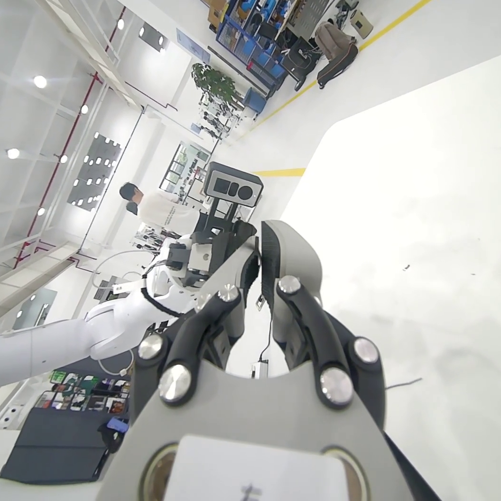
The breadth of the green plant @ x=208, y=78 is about 56 cm.
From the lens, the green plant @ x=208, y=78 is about 487 cm away.
